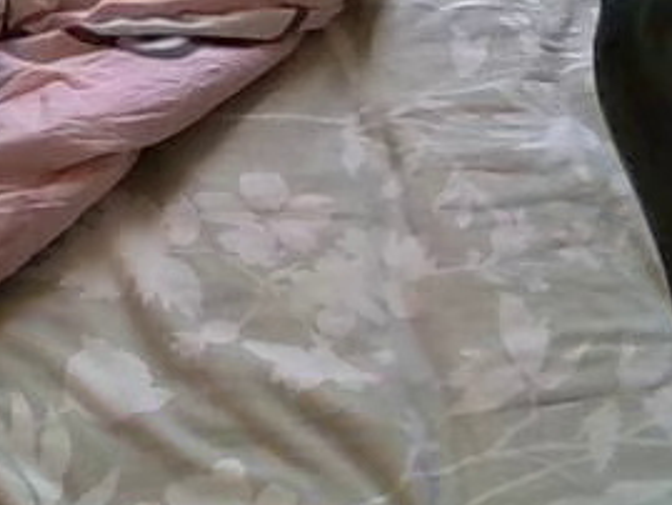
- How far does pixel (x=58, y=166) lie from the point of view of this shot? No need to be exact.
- 38 cm.
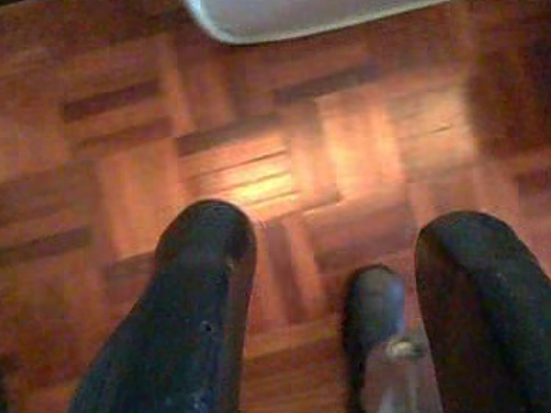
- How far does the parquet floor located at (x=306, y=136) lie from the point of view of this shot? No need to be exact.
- 64 cm.
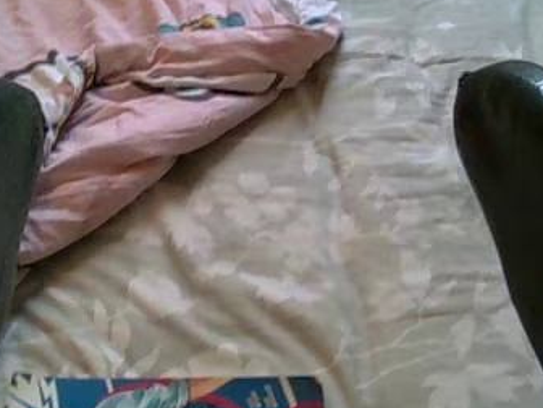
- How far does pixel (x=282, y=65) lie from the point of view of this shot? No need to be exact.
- 48 cm.
